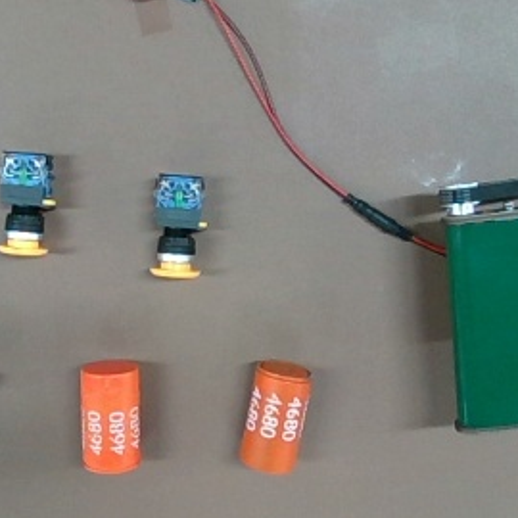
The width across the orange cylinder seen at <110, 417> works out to 1.8 inches.
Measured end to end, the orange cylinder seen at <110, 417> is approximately 3.4 inches.
